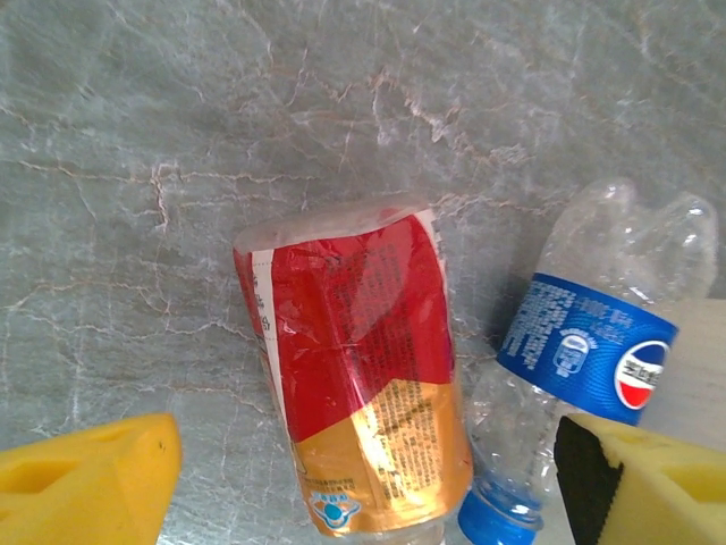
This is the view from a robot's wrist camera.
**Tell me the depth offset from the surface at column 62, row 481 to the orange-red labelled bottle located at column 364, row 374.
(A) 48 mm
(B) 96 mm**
(A) 48 mm

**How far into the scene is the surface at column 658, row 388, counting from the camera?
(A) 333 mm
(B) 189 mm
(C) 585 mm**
(B) 189 mm

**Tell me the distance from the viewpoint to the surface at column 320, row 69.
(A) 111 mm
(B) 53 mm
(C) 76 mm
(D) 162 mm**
(D) 162 mm

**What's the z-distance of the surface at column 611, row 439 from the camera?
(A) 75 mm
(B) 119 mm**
(A) 75 mm

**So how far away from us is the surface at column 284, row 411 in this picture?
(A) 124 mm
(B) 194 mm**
(A) 124 mm

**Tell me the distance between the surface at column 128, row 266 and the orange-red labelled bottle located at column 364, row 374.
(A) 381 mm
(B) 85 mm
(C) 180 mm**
(B) 85 mm

